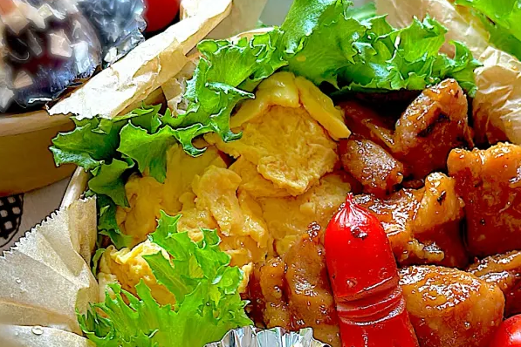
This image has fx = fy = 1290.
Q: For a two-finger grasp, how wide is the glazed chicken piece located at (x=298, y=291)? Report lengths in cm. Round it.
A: I'd say 3 centimeters.
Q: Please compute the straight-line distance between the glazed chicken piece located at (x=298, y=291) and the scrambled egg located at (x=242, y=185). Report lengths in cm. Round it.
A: 3 centimeters or so.
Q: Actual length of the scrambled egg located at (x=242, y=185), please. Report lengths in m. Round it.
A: I'd say 0.08 meters.
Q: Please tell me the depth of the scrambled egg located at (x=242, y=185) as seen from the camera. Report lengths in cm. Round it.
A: I'd say 35 centimeters.
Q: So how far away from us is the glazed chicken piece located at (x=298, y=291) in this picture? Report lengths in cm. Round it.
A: Its depth is about 34 centimeters.
